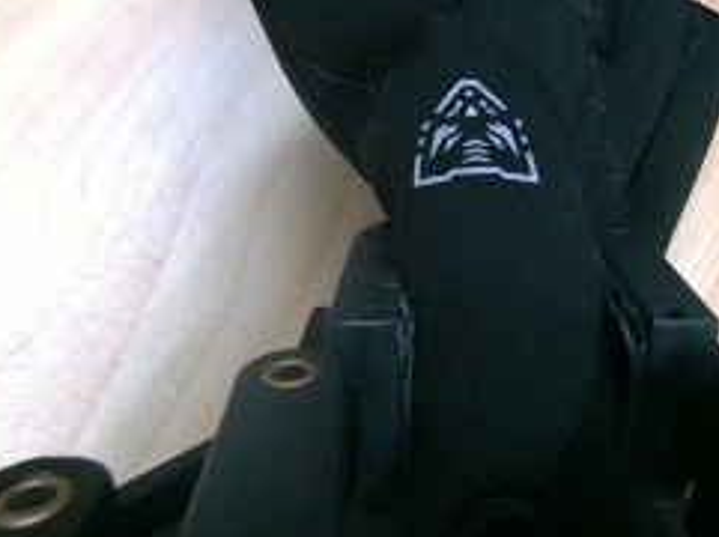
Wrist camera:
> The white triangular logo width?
1.5 centimeters
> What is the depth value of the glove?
8.1 centimeters
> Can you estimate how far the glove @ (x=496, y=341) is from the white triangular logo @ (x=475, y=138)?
2.9 centimeters
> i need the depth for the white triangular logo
9.1 centimeters
